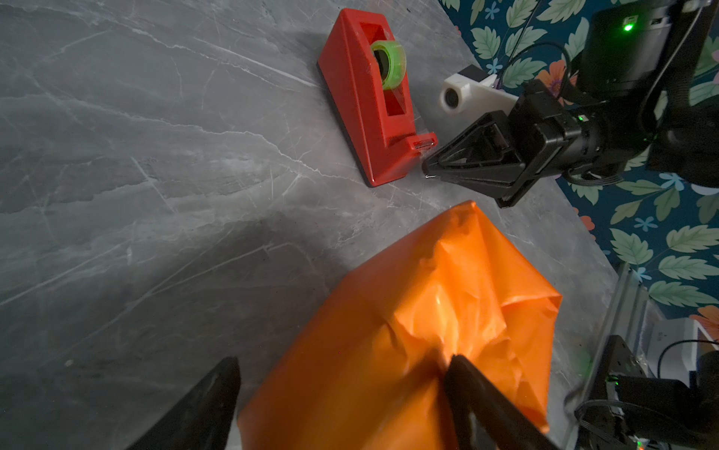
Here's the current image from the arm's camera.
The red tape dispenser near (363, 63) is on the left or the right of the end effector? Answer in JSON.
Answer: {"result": "right"}
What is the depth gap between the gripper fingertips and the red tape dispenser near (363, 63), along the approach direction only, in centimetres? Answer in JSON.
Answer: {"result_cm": 21.3}
